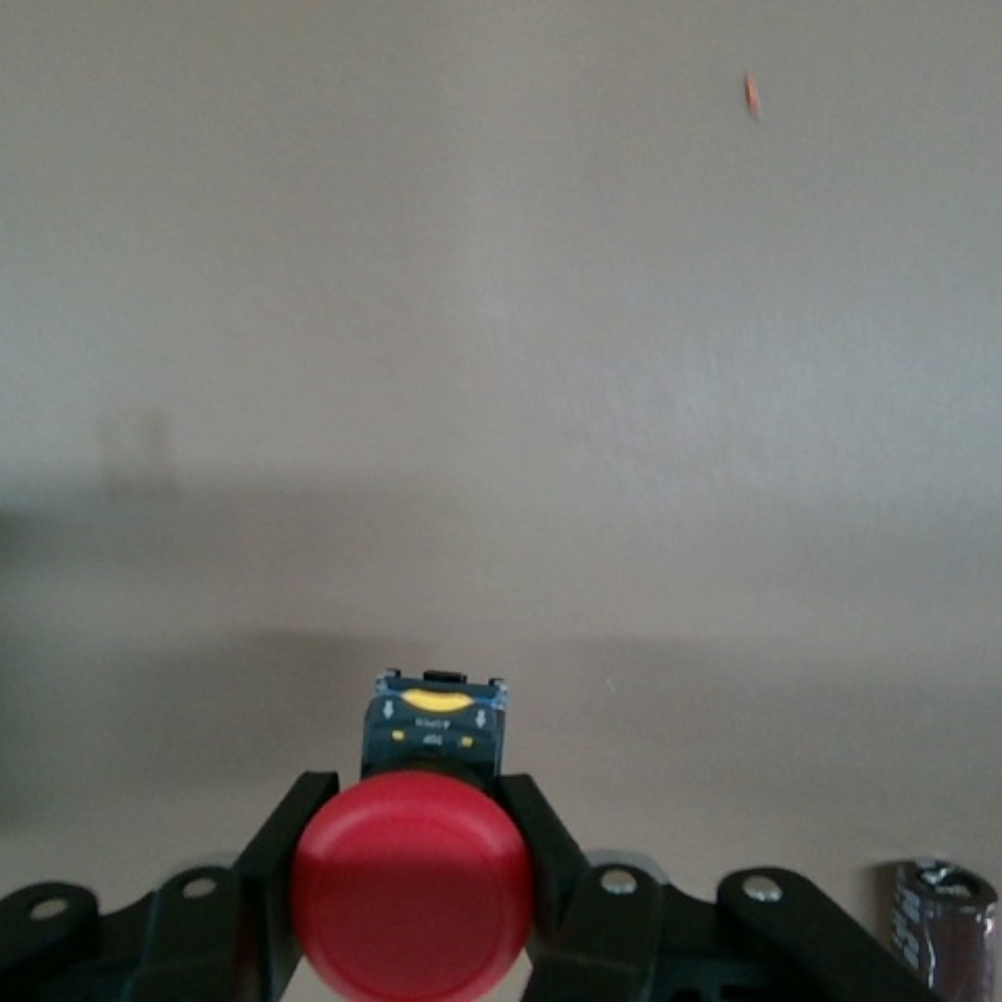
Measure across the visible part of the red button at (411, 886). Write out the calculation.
Physical size ≈ 3.7 cm
Opposite edges: (293, 886), (531, 886)
Size in the image = 531 - 293 = 238 px
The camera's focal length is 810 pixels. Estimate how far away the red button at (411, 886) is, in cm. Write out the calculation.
Distance = focal length × physical size / size in the image = 810 × 3.7 / 238 = 12.6 cm
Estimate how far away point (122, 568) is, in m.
0.261
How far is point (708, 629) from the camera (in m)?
0.268
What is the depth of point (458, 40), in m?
0.252
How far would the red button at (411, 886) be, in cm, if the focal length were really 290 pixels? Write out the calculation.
Distance = focal length × physical size / size in the image = 290 × 3.7 / 238 = 4.5 cm
